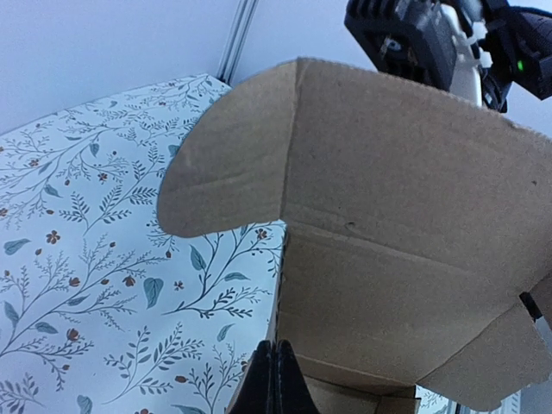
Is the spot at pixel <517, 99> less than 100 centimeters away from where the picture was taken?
yep
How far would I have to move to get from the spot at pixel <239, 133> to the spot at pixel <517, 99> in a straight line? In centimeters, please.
approximately 61.2 centimeters
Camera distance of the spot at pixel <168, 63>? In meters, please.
approximately 0.536 meters
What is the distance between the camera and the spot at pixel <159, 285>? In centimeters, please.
approximately 26.5 centimeters
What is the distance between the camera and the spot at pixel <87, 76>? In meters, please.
approximately 0.395 meters
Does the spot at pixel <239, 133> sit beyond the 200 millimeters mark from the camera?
nope
